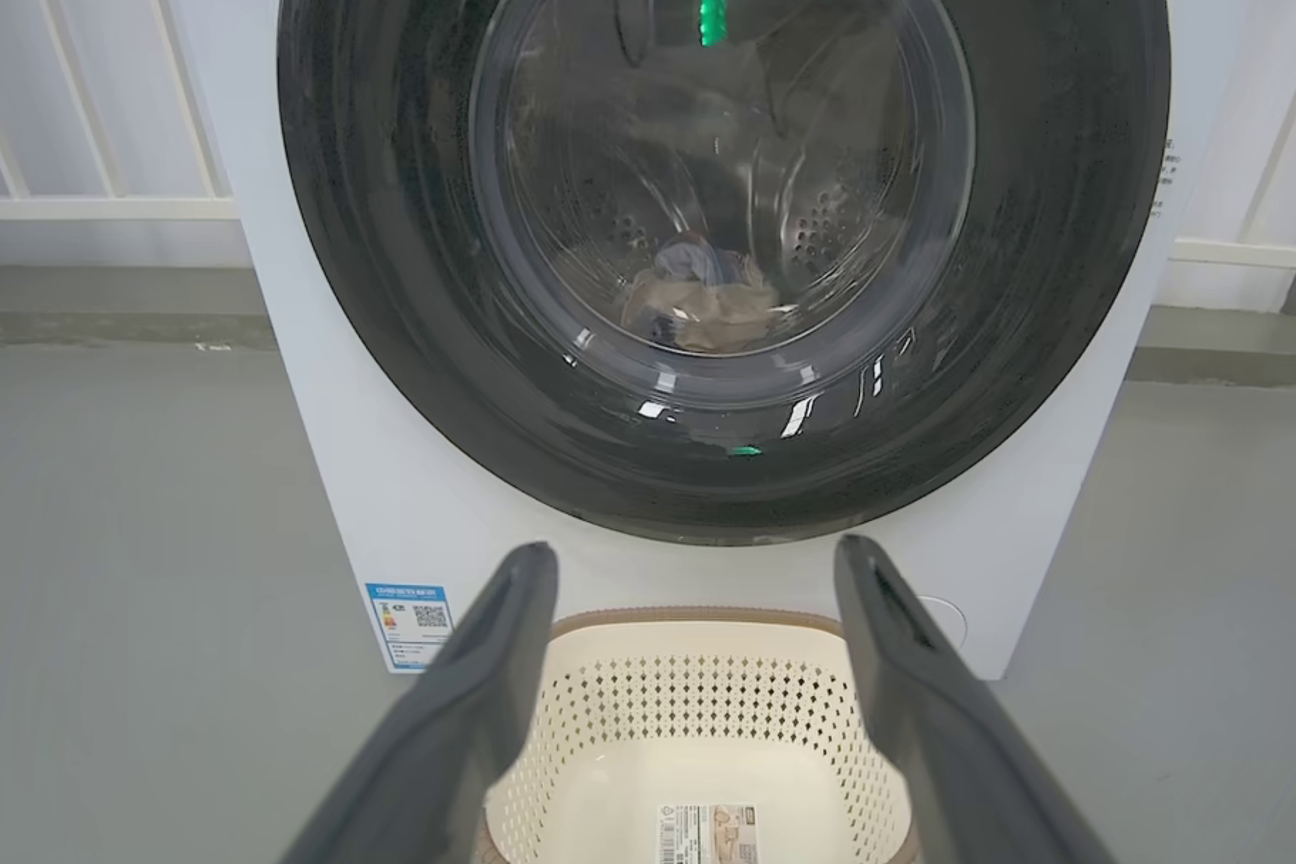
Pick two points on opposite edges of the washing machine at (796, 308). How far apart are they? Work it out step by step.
True size ~ 55.7 cm
Edge pixels: (268, 308), (1147, 308)
Size in the image = 1147 - 268 = 879 px
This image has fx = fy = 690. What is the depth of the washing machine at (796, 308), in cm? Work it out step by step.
Depth = focal length * true size / size in the image = 690 * 55.7 / 879 = 43.7 cm
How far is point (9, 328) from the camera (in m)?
1.11
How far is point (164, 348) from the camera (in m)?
1.17
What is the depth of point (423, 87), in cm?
35.8
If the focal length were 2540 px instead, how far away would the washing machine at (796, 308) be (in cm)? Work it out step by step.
Depth = focal length * true size / size in the image = 2540 * 55.7 / 879 = 161.0 cm
